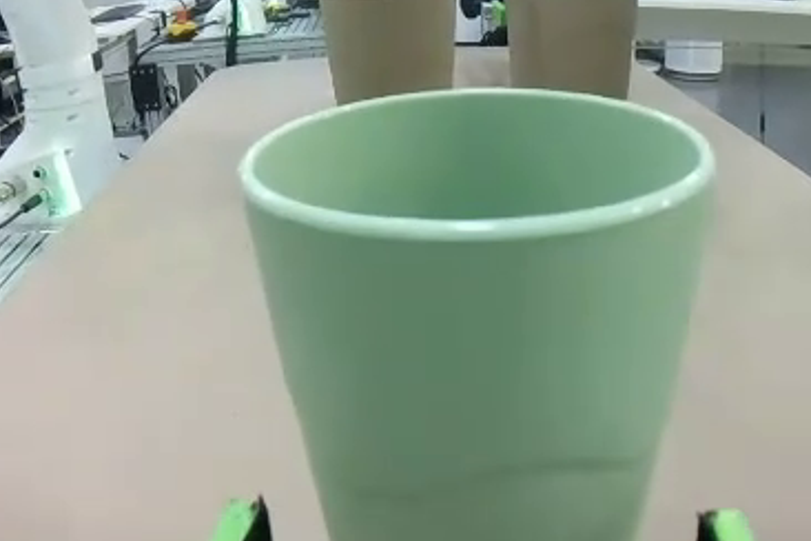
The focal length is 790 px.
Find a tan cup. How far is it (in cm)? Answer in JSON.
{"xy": [388, 29], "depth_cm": 45.4}
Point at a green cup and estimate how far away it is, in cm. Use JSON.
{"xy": [481, 253], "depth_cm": 11.1}
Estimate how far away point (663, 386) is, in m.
0.142
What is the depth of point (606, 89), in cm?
62.8
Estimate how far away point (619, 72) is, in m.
0.622
